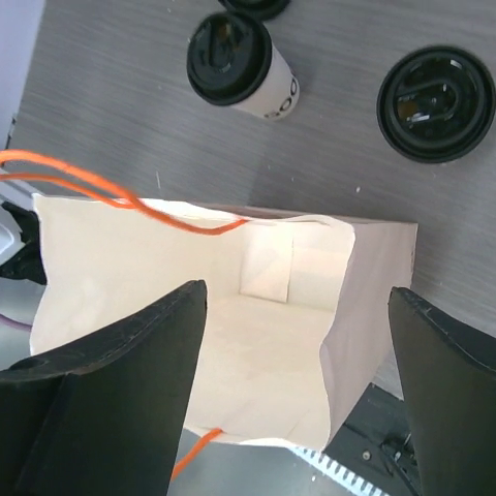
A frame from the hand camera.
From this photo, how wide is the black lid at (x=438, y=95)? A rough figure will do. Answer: 87 millimetres.
